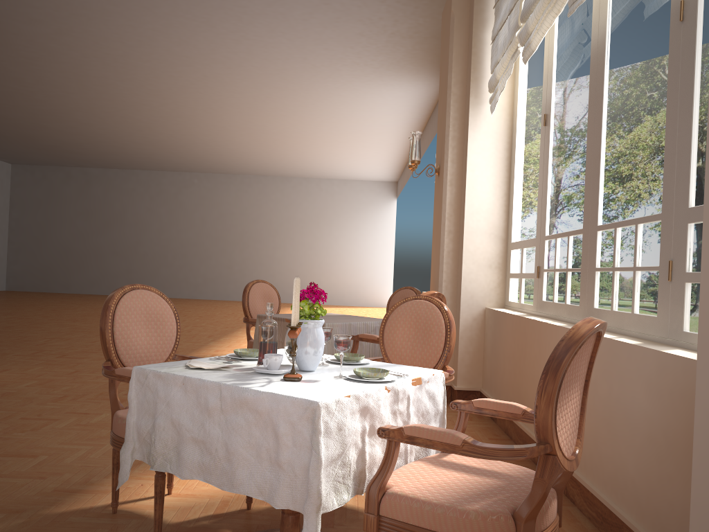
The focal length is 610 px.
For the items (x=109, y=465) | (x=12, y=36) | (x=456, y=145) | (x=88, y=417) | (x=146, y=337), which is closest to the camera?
(x=146, y=337)

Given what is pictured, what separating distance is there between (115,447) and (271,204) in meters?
17.4

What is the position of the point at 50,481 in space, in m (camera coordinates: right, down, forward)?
(-1.40, 0.96, 2.83)

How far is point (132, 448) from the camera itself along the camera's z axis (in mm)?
2018

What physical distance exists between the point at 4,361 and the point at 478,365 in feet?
15.0

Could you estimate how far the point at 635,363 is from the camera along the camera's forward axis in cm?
229

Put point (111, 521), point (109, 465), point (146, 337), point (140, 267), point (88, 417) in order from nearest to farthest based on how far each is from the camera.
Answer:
1. point (111, 521)
2. point (146, 337)
3. point (109, 465)
4. point (88, 417)
5. point (140, 267)

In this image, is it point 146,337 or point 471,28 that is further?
point 471,28

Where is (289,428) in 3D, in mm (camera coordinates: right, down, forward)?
(-175, 420, 1663)

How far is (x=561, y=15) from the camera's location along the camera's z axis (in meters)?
3.82

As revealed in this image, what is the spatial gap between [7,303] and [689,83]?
14.7 metres

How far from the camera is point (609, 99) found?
303 centimetres

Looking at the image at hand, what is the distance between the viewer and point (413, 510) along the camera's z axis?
1.62m

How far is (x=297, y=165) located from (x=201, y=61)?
834 cm

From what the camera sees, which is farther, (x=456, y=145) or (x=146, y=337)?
(x=456, y=145)

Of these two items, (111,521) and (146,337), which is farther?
(146,337)

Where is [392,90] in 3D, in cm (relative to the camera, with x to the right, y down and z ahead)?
(62, -295, 989)

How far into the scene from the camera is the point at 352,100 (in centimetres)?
1055

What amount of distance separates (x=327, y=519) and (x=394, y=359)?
2.56 ft

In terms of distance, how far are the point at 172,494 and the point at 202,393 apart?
114 cm

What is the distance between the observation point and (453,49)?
16.6 feet

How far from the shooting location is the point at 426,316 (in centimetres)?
286

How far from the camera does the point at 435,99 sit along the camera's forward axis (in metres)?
10.3
